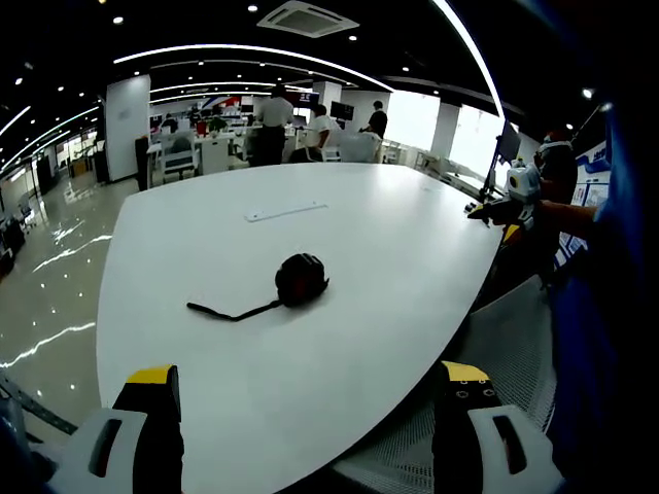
**Question:** Verify: the point at [333, 143] has smaller depth from the camera than the point at [223, 384]. Write 1 for yes and 0 for no.
**Answer:** 0

**Question:** How far into the scene is the point at [369, 359], counting from the camera?
**Answer:** That's 0.32m.

**Question:** Compared with the point at [217, 163], is the point at [422, 103] closer to the camera? Write 1 for yes and 0 for no.
**Answer:** 0

**Question:** How long would a straight line from the point at [369, 359] to the point at [348, 444] be?
**Answer:** Around 0.14m, point to point.

**Question:** distance camera the point at [216, 111]
**Answer:** Looks like 4.96m.

**Question:** depth from camera for the point at [348, 444]
**Answer:** The camera is 0.21m from the point at [348, 444].

